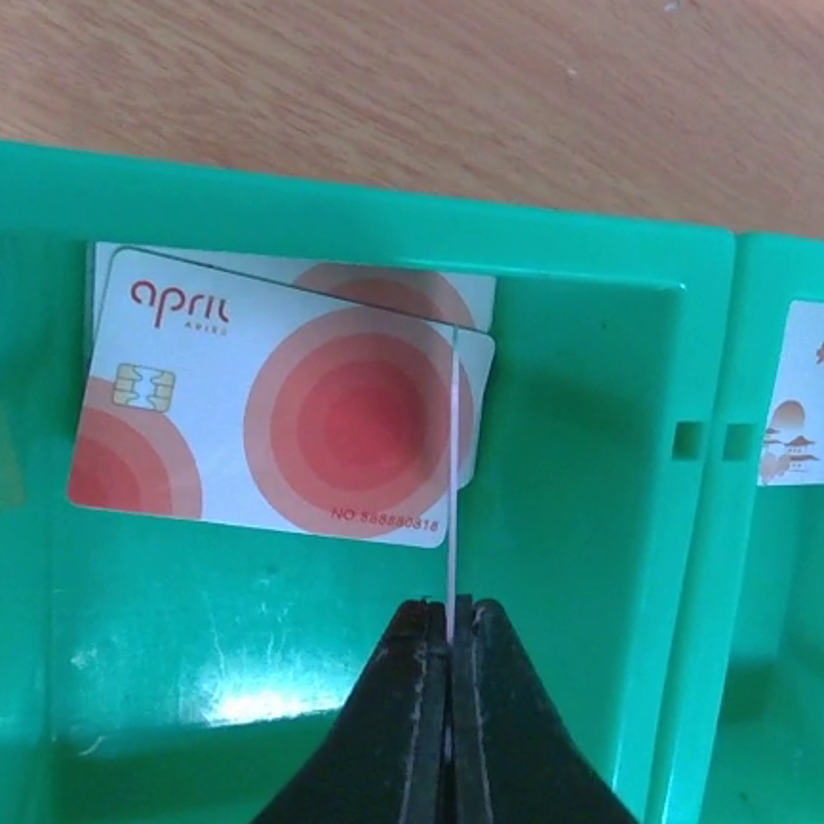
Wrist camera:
the card at (254, 402), width
Tell me briefly.
Answer: Probably around 5.3 cm.
Estimate the distance from the camera to the card at (254, 402). Answer in a sentence.
Answer: It's roughly 16.1 cm from the lens.
Whats the length of the card at (254, 402)
Tell me briefly.
Answer: Roughly 8.7 cm at its longest.
